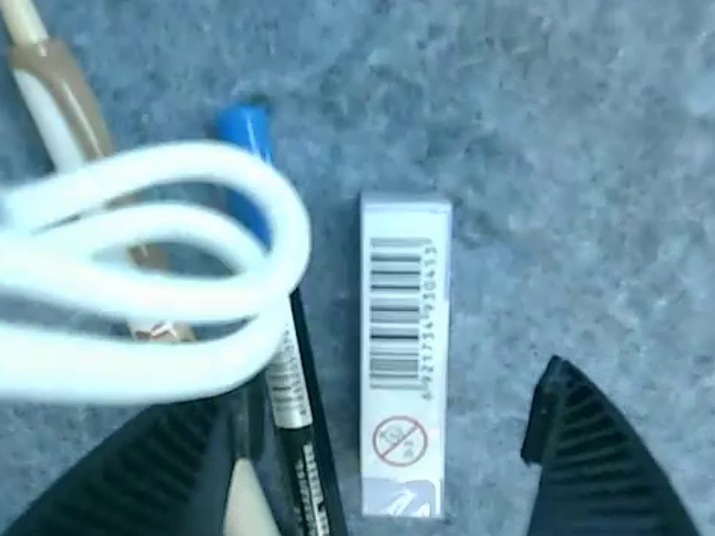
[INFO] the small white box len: 62 mm
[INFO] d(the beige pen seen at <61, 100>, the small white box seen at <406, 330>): 75 mm
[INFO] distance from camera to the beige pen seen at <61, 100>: 124 mm
